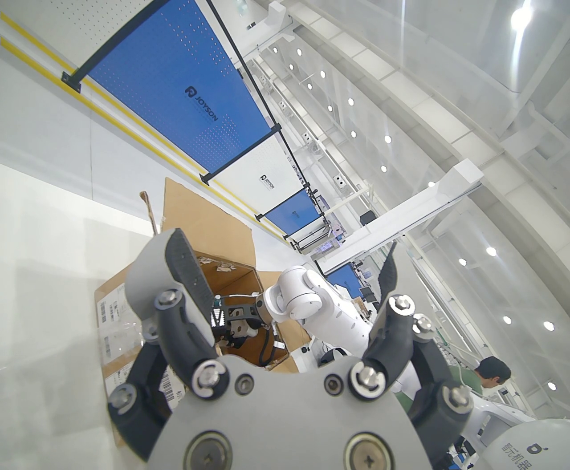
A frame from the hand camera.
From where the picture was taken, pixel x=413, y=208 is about 491 centimetres away.
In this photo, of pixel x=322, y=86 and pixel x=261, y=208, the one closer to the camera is pixel x=261, y=208.
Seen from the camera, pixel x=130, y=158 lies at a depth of 163 centimetres.
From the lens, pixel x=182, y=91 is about 176 centimetres away.
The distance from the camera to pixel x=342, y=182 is 672 centimetres.
